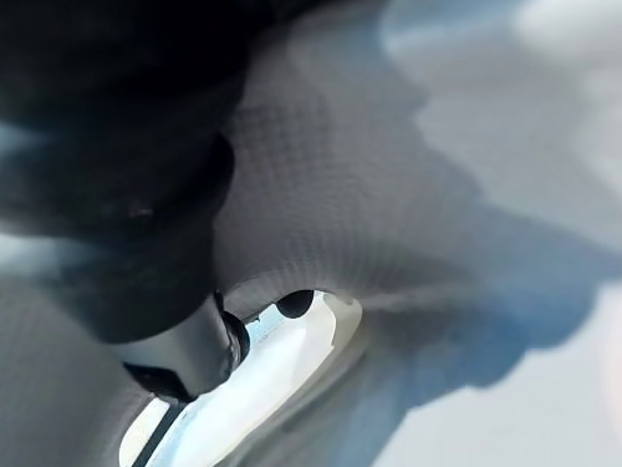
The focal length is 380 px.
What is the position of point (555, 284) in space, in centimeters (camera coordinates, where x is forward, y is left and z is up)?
(10.5, -6.4, -1.3)

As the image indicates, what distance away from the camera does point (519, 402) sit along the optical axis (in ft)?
0.357

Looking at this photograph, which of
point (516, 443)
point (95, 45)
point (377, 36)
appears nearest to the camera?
point (95, 45)

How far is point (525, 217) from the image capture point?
0.090 m

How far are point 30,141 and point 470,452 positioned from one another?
0.405ft

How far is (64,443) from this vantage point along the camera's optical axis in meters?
0.082

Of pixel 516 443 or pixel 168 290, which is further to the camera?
pixel 516 443

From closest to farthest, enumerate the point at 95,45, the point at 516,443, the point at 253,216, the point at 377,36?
the point at 95,45 → the point at 377,36 → the point at 253,216 → the point at 516,443

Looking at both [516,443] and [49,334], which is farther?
[516,443]

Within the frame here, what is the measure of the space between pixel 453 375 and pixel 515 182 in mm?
65

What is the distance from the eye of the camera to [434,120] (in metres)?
0.072

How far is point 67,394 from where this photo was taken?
7.2cm

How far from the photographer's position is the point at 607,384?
10.0 centimetres

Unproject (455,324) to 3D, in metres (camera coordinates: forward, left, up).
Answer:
(0.122, -0.045, -0.028)

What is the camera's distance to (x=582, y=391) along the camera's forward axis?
0.103 meters

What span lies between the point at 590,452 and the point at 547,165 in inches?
2.81

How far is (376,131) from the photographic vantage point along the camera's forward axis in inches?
2.91

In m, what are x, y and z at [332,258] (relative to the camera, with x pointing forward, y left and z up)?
(0.103, -0.006, -0.007)

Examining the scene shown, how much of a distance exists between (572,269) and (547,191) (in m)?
0.028

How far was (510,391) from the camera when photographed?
111 mm

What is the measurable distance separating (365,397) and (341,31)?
115mm

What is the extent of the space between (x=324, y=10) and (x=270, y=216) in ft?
0.136

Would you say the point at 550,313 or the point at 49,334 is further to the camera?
the point at 550,313
